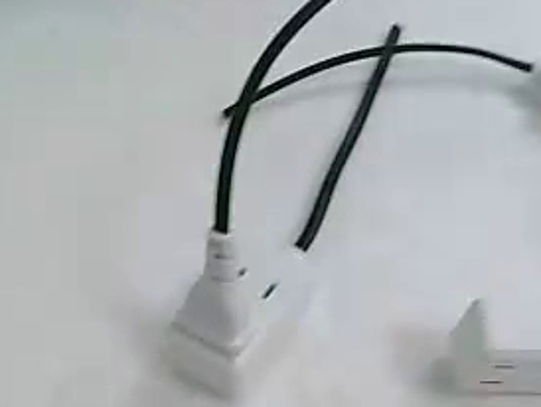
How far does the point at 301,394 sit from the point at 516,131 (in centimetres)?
15.3

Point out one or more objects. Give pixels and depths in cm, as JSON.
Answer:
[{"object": "loose socket", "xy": [522, 360], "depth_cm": 30.3}]

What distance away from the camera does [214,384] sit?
12.50 inches

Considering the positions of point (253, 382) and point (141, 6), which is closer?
point (253, 382)

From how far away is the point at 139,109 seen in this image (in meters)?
0.413

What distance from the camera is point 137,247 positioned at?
36.1cm

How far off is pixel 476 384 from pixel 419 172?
101 millimetres

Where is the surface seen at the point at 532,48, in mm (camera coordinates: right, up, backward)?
(118, 69, -420)

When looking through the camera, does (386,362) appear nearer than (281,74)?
Yes

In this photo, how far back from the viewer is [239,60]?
430 mm

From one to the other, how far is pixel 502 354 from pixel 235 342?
9.1cm

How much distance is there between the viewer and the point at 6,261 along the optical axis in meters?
0.363

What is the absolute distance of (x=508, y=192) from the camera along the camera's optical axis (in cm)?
36.4

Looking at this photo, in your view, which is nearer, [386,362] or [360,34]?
[386,362]

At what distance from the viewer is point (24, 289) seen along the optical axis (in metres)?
0.353

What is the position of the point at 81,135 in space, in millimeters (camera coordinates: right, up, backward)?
(-85, 31, -406)

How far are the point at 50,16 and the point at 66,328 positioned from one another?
192 millimetres

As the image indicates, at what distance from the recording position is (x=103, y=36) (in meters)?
0.450
